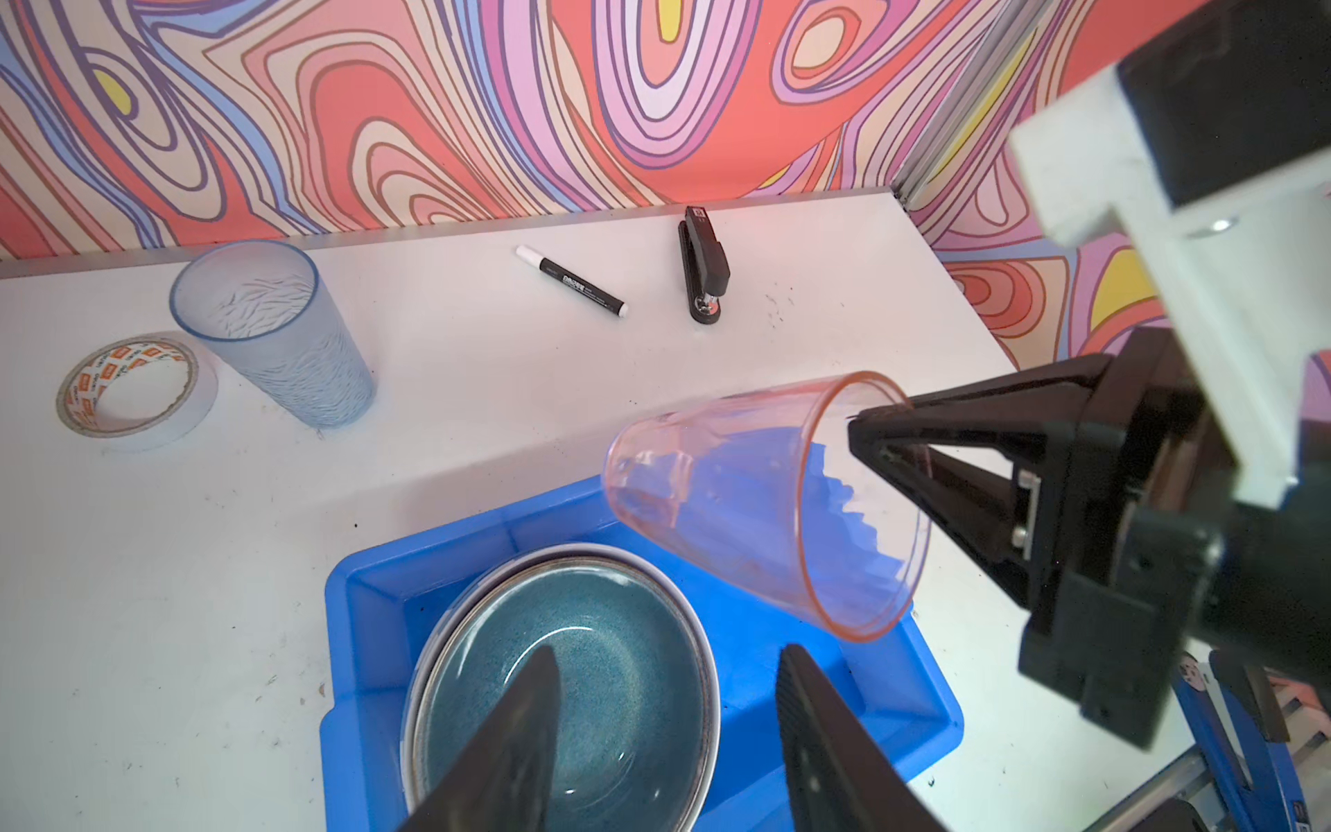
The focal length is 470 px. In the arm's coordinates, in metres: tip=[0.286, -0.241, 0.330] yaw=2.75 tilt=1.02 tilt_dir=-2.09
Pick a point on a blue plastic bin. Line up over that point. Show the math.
Blue plastic bin: at (360, 598)
Spot straight below the gripper: (587, 698)
Error right in the image ~ -0.146 m
Error up in the image ~ 0.052 m
Image right, in the arm's axes = (cos(yaw), sin(yaw)) = (cos(2.75), sin(2.75)) = (-0.924, 0.382)
Image up, in the arm's axes = (-sin(yaw), cos(yaw)) = (-0.382, -0.924)
Move = error right * image right + error up * image up = -0.146 * (-0.924, 0.382) + 0.052 * (-0.382, -0.924) = (0.115, -0.104) m
Goal = tip + move = (0.286, -0.241) + (0.115, -0.104) = (0.401, -0.345) m
Length of the move = sqrt(0.115**2 + (-0.104)**2) = 0.155 m
Already lined up (within 0.02 m)? 0.155 >= 0.02, so no
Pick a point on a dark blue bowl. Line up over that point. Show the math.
Dark blue bowl: at (598, 619)
Spot straight below the gripper: (587, 698)
Error right in the image ~ 0.003 m
Error up in the image ~ 0.041 m
Image right, in the arm's axes = (cos(yaw), sin(yaw)) = (cos(2.75), sin(2.75)) = (-0.924, 0.382)
Image up, in the arm's axes = (-sin(yaw), cos(yaw)) = (-0.382, -0.924)
Move = error right * image right + error up * image up = 0.003 * (-0.924, 0.382) + 0.041 * (-0.382, -0.924) = (-0.018, -0.037) m
Goal = tip + move = (0.286, -0.241) + (-0.018, -0.037) = (0.268, -0.278) m
Length of the move = sqrt((-0.018)**2 + (-0.037)**2) = 0.041 m
Already lined up (within 0.02 m)? 0.041 >= 0.02, so no
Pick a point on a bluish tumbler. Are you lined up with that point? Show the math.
Bluish tumbler: at (281, 340)
Spot straight below the gripper: (587, 698)
Error right in the image ~ -0.221 m
Error up in the image ~ 0.193 m
Image right, in the arm's axes = (cos(yaw), sin(yaw)) = (cos(2.75), sin(2.75)) = (-0.924, 0.382)
Image up, in the arm's axes = (-sin(yaw), cos(yaw)) = (-0.382, -0.924)
Move = error right * image right + error up * image up = -0.221 * (-0.924, 0.382) + 0.193 * (-0.382, -0.924) = (0.130, -0.263) m
Goal = tip + move = (0.286, -0.241) + (0.130, -0.263) = (0.416, -0.504) m
Length of the move = sqrt(0.130**2 + (-0.263)**2) = 0.293 m
Lined up (within 0.02 m)? 0.293 >= 0.02, so no
